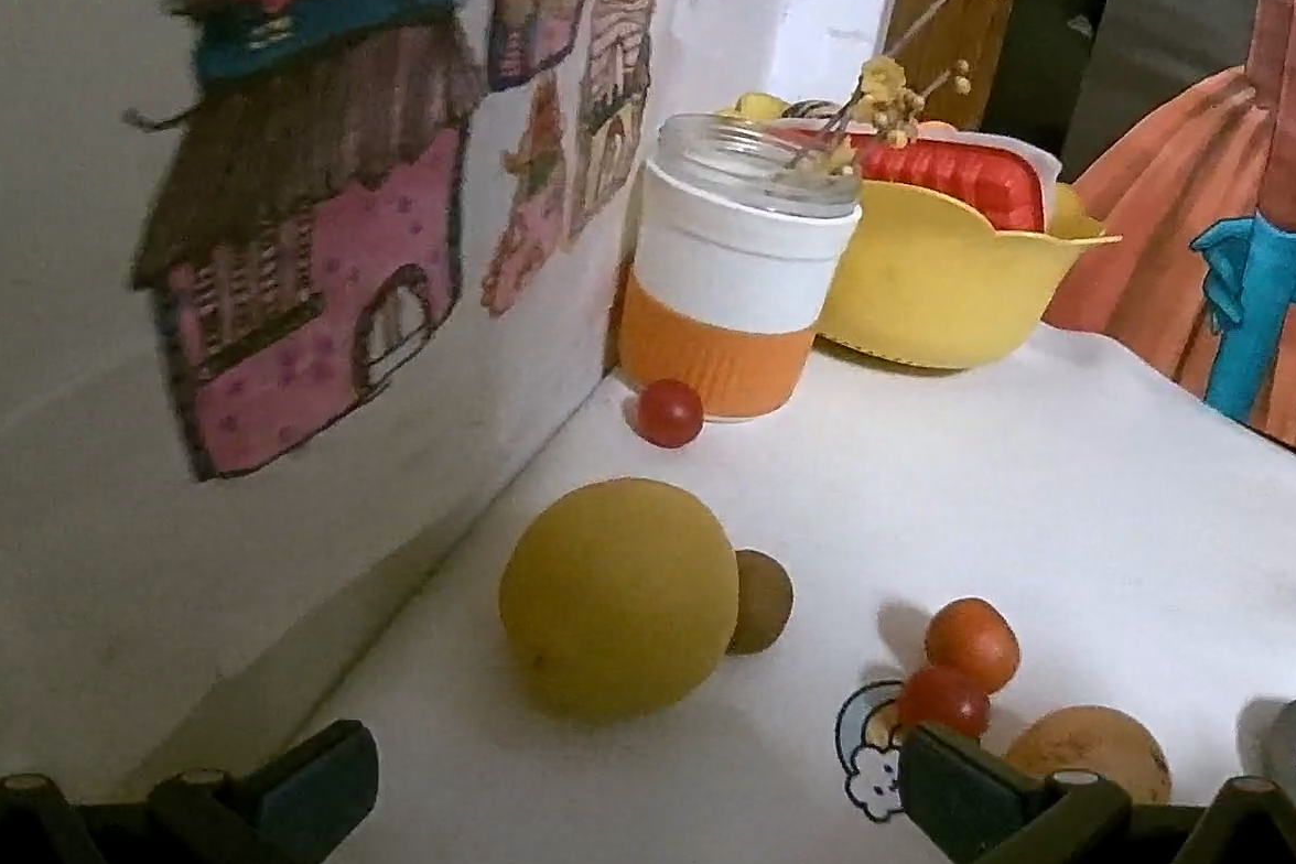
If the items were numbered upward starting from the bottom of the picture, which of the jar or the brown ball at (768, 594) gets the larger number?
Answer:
The jar.
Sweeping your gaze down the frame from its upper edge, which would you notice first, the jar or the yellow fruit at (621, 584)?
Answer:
The jar.
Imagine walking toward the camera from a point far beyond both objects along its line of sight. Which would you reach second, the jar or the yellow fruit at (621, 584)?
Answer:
The yellow fruit.
